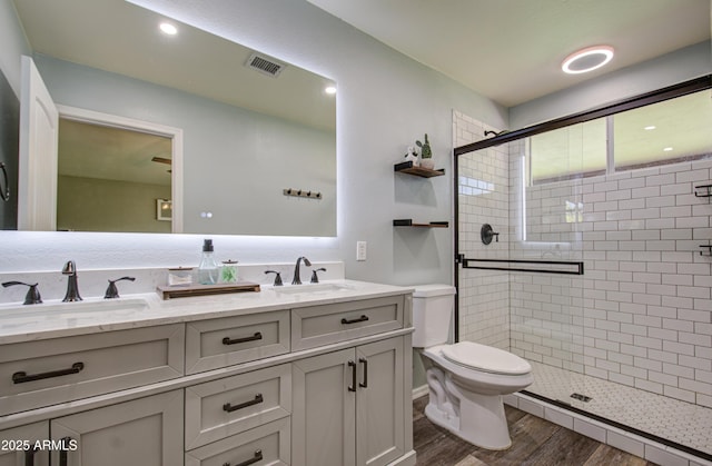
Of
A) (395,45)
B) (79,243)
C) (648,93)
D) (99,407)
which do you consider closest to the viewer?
(99,407)

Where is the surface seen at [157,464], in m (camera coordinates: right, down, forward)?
(-0.56, 0.65, 0.94)

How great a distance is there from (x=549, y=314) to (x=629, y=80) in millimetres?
1955

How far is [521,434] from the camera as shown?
77.5 inches

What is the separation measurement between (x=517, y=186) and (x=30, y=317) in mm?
3049

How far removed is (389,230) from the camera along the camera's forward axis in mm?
2295

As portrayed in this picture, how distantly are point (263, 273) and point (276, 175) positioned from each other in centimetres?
55

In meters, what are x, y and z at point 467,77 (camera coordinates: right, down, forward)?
(0.94, -1.32, 2.80)

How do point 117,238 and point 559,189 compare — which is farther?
point 559,189

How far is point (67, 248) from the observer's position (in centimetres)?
131

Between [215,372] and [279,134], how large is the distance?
1295 mm

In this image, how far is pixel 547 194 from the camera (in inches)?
106

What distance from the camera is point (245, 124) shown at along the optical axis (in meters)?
1.74

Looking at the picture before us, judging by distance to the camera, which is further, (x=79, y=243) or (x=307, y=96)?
(x=307, y=96)

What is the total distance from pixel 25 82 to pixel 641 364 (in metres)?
3.88

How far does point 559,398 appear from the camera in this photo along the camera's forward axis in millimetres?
2197

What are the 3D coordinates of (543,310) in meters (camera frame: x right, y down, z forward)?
(1.52, 0.63, 2.69)

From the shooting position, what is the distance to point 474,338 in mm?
2791

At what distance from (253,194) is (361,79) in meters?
1.08

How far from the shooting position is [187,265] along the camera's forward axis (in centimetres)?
154

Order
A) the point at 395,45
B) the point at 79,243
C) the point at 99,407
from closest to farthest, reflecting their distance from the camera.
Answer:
the point at 99,407 → the point at 79,243 → the point at 395,45

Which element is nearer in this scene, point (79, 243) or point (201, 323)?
point (201, 323)

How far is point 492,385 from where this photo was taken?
1.74m
